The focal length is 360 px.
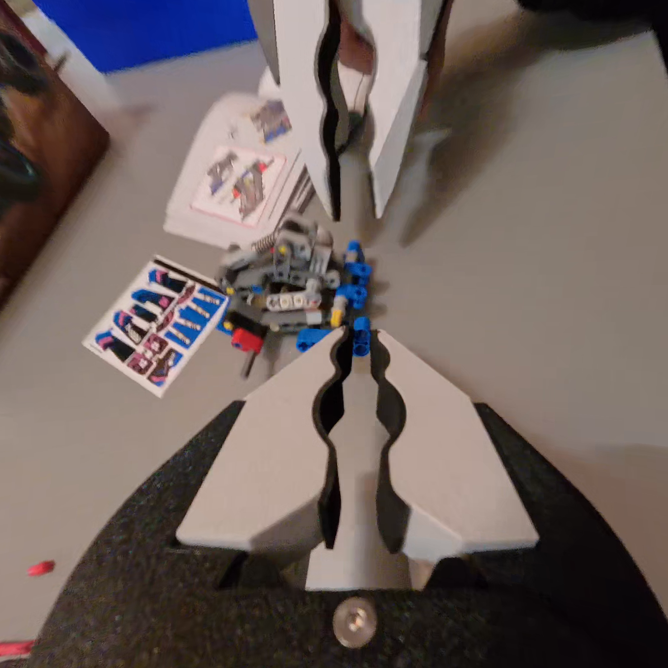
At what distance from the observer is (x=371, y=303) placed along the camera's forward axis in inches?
8.11

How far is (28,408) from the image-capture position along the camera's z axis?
24.3 centimetres

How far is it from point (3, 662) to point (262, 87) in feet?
1.308

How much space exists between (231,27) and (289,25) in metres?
0.261

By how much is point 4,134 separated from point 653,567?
0.457m

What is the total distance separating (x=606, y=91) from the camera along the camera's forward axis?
0.231 meters

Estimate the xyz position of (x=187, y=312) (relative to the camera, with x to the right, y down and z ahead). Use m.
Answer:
(-0.093, -0.011, 0.244)

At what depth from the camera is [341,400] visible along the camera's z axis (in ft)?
0.349

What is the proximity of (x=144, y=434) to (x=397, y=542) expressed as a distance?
18.3 cm

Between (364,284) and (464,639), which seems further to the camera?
(364,284)

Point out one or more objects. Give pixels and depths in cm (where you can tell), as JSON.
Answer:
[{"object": "open instruction booklet", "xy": [234, 168], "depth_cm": 27.8}, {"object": "blue L-shaped beam", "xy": [361, 337]}, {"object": "sticker sheet", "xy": [154, 323], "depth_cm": 24.8}]

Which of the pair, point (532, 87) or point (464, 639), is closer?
point (464, 639)

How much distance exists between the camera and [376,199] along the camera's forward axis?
0.615 feet

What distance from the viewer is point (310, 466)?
0.249 ft

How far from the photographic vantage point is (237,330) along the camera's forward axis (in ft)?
0.626

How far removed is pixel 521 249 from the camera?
0.194 m

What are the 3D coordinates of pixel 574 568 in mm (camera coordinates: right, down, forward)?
(40, 39, 54)
